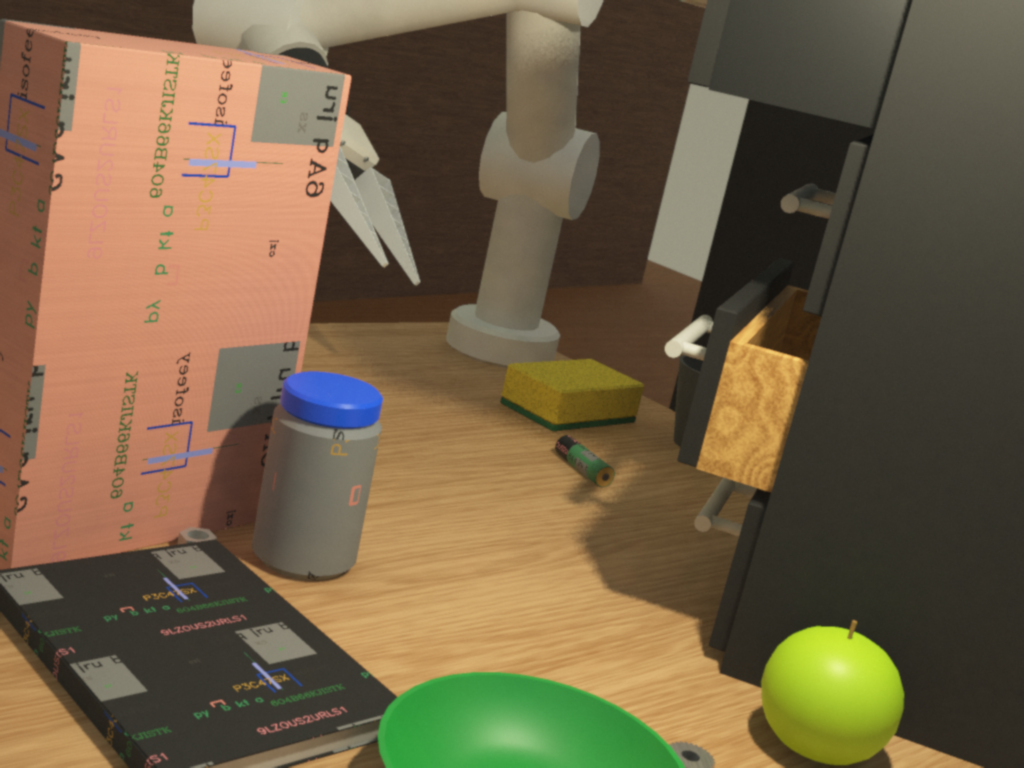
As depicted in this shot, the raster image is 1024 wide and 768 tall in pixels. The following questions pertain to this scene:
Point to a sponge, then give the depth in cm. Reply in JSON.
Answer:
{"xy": [571, 394], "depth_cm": 113.5}

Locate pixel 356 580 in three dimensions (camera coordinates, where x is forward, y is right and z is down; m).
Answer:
(0.790, -0.094, 0.119)

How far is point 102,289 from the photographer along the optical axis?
68.8 cm

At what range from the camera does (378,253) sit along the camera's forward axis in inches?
39.85

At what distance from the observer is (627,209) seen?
613.5 centimetres

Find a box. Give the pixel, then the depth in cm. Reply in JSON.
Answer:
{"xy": [150, 279], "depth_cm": 70.9}

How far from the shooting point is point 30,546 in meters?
0.709

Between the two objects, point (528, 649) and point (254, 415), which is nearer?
point (528, 649)

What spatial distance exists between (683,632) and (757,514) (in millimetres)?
105

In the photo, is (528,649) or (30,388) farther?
(528,649)

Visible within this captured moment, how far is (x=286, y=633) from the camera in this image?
0.685 metres

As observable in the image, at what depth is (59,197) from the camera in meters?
0.650

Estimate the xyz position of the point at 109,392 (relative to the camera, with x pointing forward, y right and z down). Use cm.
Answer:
(71.4, -22.0, 0.5)

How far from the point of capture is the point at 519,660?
73.8 cm

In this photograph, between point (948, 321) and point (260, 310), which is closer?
point (948, 321)

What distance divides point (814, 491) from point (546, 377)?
0.450 m

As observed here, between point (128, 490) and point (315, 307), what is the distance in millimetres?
4049

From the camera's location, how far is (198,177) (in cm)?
71.0

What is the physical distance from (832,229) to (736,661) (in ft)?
0.846
